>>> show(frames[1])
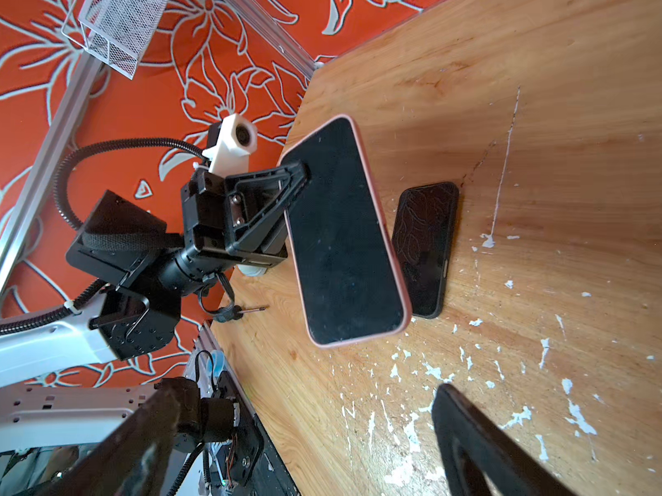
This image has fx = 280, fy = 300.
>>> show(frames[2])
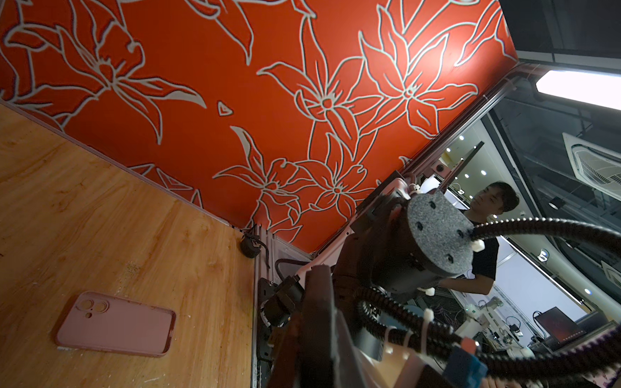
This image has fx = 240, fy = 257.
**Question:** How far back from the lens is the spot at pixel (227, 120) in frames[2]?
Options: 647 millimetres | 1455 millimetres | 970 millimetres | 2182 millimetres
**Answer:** 647 millimetres

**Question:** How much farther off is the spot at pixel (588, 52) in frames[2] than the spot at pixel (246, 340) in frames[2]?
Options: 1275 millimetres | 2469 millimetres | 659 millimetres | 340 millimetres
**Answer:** 1275 millimetres

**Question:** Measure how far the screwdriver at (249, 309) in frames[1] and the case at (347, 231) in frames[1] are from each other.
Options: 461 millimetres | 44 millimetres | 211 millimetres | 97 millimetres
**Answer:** 461 millimetres

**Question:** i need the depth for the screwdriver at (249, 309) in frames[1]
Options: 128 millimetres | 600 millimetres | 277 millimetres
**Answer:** 600 millimetres

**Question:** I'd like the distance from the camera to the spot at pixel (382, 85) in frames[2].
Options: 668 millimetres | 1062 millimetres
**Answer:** 668 millimetres

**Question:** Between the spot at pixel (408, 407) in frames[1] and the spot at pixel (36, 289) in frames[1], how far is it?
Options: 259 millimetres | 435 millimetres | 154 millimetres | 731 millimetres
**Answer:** 731 millimetres

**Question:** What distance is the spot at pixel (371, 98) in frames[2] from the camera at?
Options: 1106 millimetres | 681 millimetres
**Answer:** 681 millimetres

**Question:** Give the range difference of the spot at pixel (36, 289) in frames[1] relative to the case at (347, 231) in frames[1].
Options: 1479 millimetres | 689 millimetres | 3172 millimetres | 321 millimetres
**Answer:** 321 millimetres

